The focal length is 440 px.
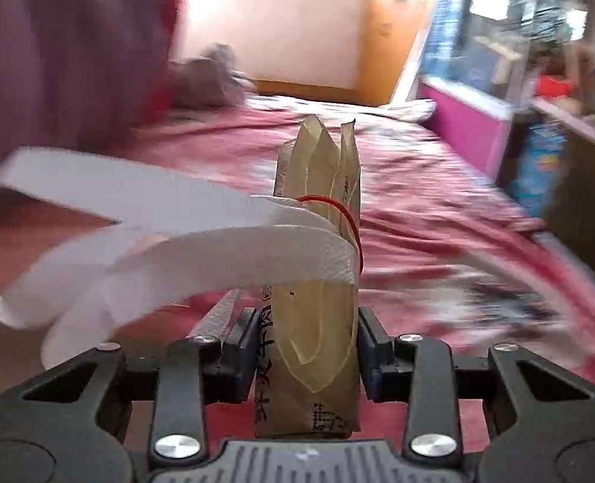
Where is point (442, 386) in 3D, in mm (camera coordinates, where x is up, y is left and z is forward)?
(-29, -28, 79)

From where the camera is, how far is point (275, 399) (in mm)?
111

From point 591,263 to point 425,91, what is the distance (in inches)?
61.94

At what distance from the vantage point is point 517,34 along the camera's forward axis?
5.366 feet

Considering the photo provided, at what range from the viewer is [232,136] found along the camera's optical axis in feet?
3.038

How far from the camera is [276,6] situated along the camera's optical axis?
3146 mm

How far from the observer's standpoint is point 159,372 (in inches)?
3.48

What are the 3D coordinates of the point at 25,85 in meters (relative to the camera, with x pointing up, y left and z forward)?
(0.191, 0.346, 0.448)

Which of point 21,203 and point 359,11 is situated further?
point 359,11

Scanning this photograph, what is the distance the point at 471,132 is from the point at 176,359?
215.1 cm

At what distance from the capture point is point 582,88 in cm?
141.3

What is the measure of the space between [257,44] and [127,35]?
2896mm

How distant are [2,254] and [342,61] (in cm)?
353.0

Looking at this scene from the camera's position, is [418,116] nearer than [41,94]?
No

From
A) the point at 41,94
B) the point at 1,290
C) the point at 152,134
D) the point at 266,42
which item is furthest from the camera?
the point at 266,42

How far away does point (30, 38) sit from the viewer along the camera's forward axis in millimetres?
444

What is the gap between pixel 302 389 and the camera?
110 mm

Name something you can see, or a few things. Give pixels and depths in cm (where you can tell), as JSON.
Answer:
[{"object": "white handles", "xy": [122, 232]}, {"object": "red band", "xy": [317, 198]}, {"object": "bag", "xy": [315, 292], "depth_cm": 12.2}, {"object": "pink blanket", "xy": [426, 198], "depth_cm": 76.6}]
